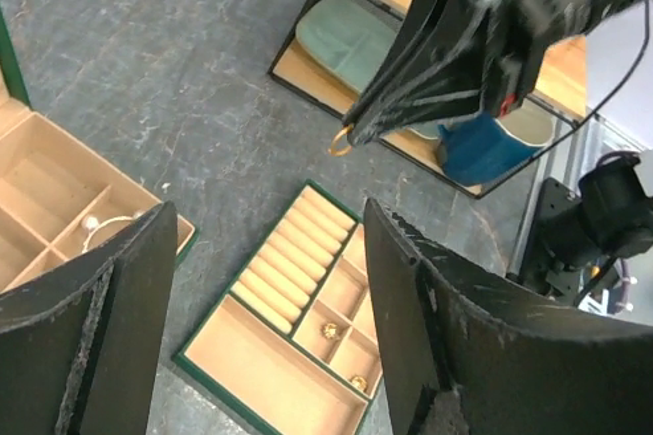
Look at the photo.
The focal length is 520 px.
Seen from the wrist camera, is moving the green jewelry box near (286, 350) toward the tan divided tray near (0, 224) a move to the right or to the left? left
As seen in the frame, should the tan divided tray near (0, 224) be carried up or down to reach the green jewelry box near (286, 350)? down
